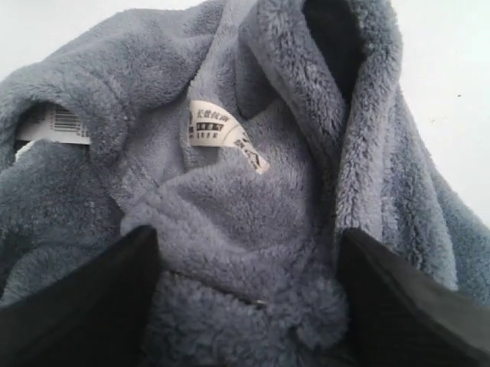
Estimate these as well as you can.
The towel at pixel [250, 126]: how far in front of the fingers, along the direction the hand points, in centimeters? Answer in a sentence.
In the pointing direction, the distance still to close between the jaws and the towel at pixel [250, 126] is 6.0 cm.

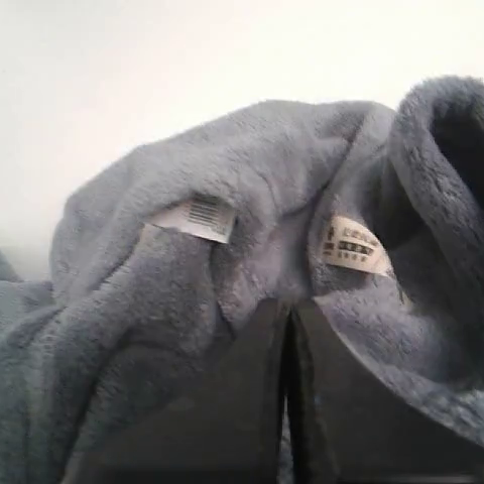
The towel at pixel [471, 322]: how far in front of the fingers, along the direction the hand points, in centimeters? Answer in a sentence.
In the pointing direction, the distance still to close between the jaws and the towel at pixel [471, 322] is 5.9 cm.

